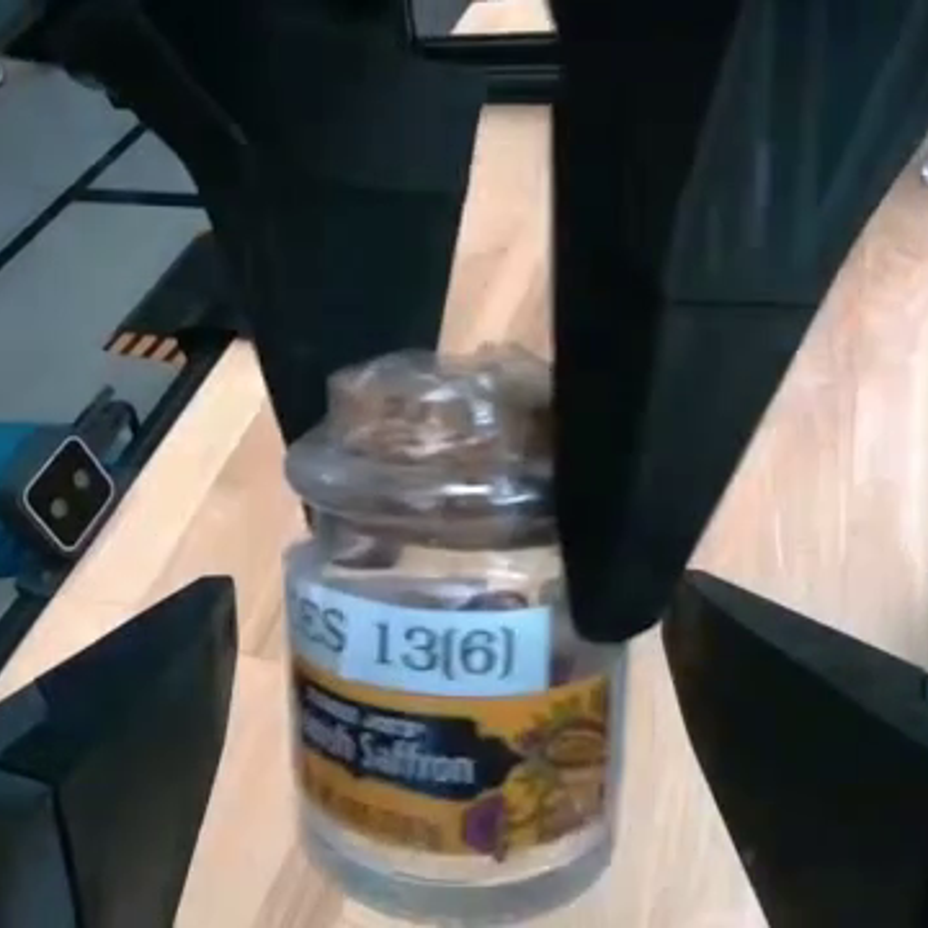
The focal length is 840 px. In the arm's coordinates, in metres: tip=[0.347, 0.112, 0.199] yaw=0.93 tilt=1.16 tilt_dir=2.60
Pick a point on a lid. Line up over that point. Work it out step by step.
Lid: at (426, 411)
Where the gripper would land: (446, 608)
Offset right in the image ≈ 0.004 m
Offset up in the image ≈ -0.002 m
Image right, in the arm's axes = (cos(yaw), sin(yaw)) = (cos(0.93), sin(0.93)) = (0.598, 0.802)
Image up, in the arm's axes = (-sin(yaw), cos(yaw)) = (-0.802, 0.598)
Move = offset right × image right + offset up × image up = 0.004 × (0.598, 0.802) + (-0.002) × (-0.802, 0.598) = (0.004, 0.002) m
New position = tip + move = (0.347, 0.112) + (0.004, 0.002) = (0.351, 0.114) m
Length of the move = √(0.004² + 0.002²) = 0.004 m
Lined up before moving (within 0.02 m)? 0.004 < 0.02, so yes
